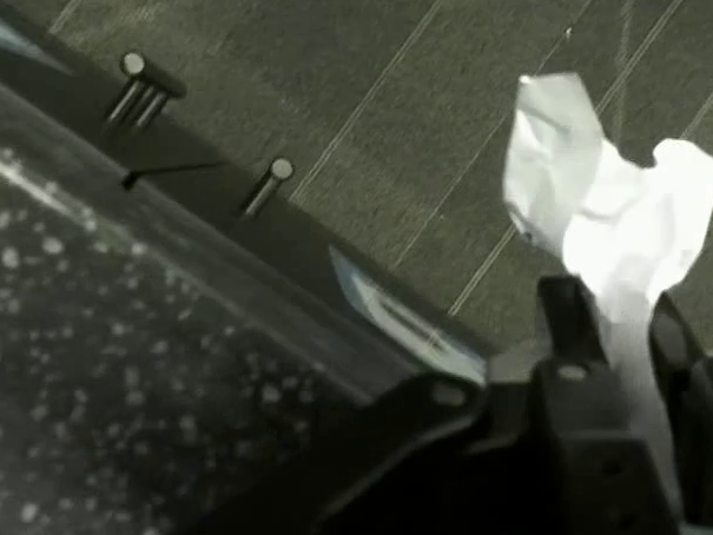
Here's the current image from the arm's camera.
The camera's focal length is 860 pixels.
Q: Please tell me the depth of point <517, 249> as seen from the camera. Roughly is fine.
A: Around 40 inches.
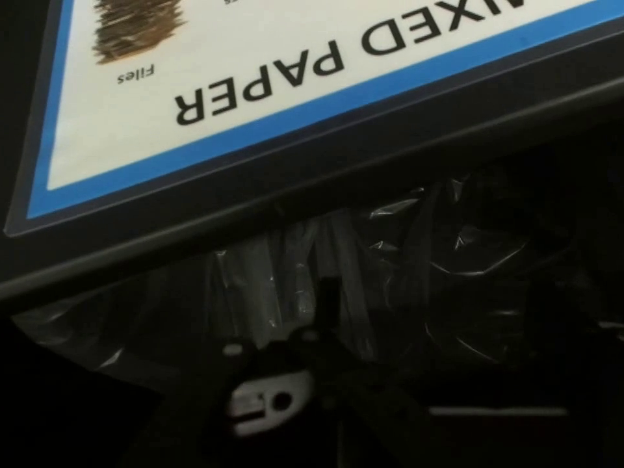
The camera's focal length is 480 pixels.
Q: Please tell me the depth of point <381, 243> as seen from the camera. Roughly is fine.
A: Around 22 inches.
